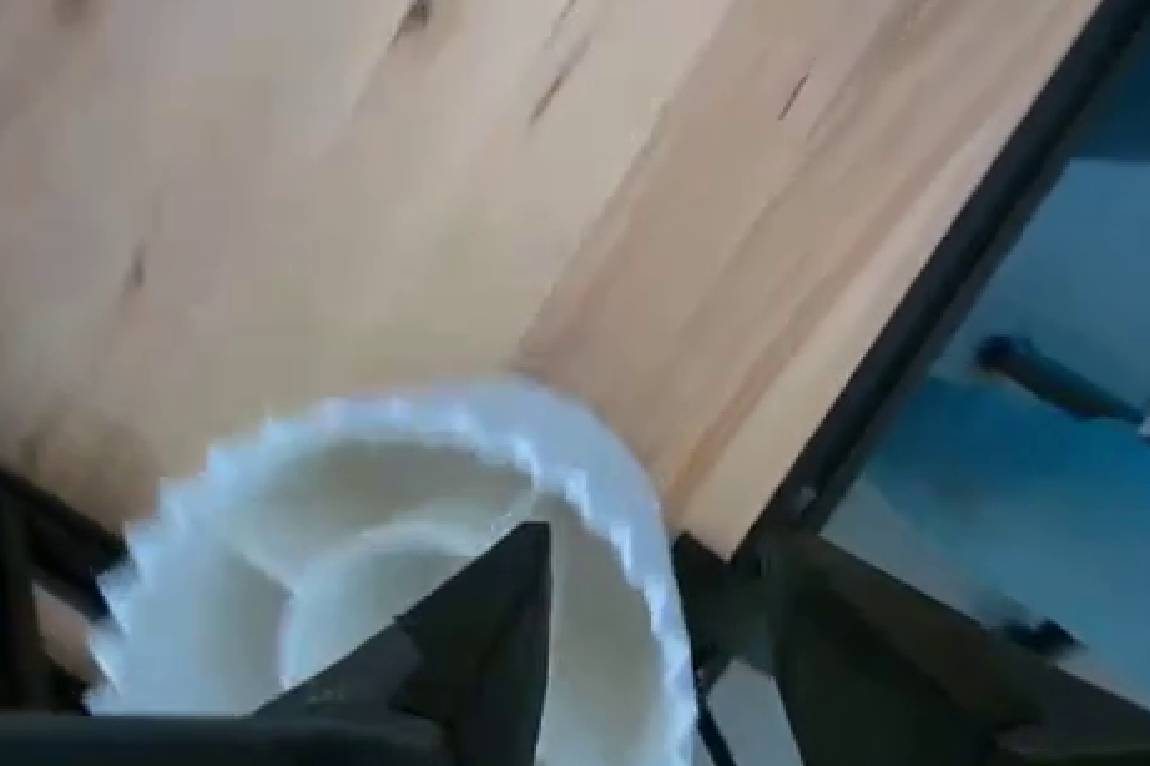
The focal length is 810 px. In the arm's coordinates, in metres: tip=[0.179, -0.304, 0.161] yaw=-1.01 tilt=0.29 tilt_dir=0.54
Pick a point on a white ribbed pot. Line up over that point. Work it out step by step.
White ribbed pot: pixel (338, 510)
Going straight down, the gripper lands at: (611, 502)
Error right in the picture ≈ -0.055 m
Error up in the picture ≈ -0.003 m
Picture right, in the arm's axes = (cos(yaw), sin(yaw)) = (cos(-1.01), sin(-1.01)) = (0.532, -0.847)
Picture up, in the arm's axes = (-sin(yaw), cos(yaw)) = (0.847, 0.532)
Move = error right × picture right + error up × picture up = -0.055 × (0.532, -0.847) + (-0.003) × (0.847, 0.532) = (-0.032, 0.045) m
New position = tip + move = (0.179, -0.304) + (-0.032, 0.045) = (0.147, -0.259) m
Distance to move = √((-0.032)² + 0.045²) = 0.055 m
Already lined up (within 0.02 m)? 0.055 ≥ 0.02, so no
